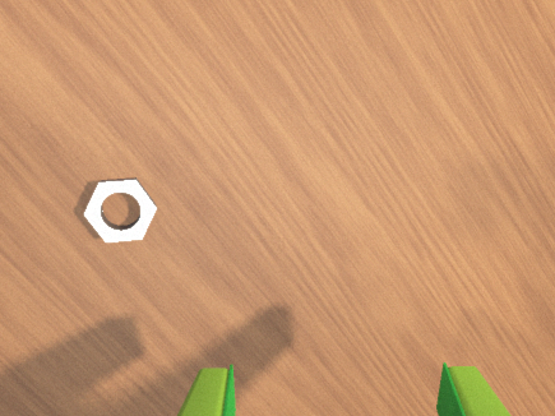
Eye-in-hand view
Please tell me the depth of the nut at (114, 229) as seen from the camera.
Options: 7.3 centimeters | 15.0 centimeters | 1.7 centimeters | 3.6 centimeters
15.0 centimeters
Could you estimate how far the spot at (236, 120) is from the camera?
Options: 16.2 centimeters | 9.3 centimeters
16.2 centimeters
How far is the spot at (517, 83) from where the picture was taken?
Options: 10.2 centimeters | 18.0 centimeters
18.0 centimeters
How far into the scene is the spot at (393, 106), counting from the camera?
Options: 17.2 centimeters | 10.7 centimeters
17.2 centimeters
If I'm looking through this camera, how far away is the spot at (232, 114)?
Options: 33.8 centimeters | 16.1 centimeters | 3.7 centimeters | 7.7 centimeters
16.1 centimeters
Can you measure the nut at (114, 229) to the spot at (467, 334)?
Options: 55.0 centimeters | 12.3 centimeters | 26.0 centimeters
12.3 centimeters
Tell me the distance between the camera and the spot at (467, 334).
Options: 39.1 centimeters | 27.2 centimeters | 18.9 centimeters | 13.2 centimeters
18.9 centimeters
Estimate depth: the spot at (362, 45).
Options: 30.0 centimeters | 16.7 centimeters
16.7 centimeters
